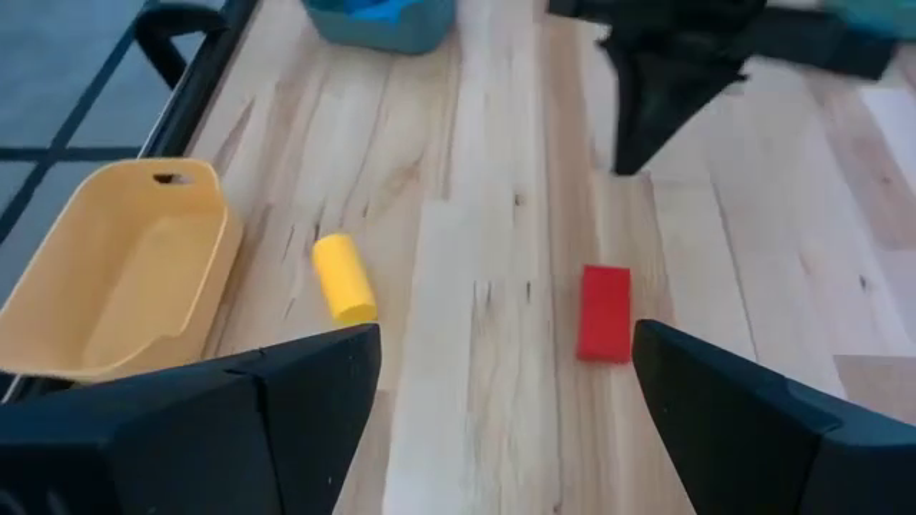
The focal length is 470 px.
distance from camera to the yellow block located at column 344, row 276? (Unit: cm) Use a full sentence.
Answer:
From the viewpoint of this photo, the yellow block located at column 344, row 276 is 31.0 centimeters away.
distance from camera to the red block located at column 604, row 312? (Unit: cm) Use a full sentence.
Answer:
From the viewpoint of this photo, the red block located at column 604, row 312 is 28.7 centimeters away.
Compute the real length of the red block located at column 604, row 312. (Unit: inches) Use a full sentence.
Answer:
Measured end to end, the red block located at column 604, row 312 is approximately 2.5 inches.
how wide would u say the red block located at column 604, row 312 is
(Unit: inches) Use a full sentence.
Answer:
The real-world width of the red block located at column 604, row 312 is close to 1.2 inches.
